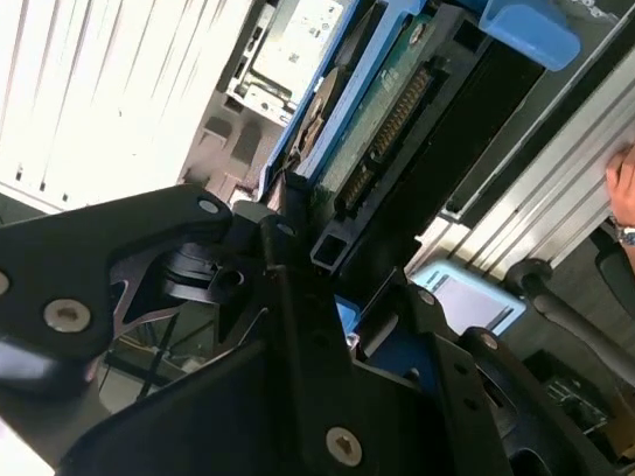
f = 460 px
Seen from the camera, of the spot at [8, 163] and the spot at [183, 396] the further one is the spot at [8, 163].
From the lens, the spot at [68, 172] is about 756 millimeters away.
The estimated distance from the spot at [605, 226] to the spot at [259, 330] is 1213 millimeters.
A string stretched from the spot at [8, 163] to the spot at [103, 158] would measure 166 millimeters.
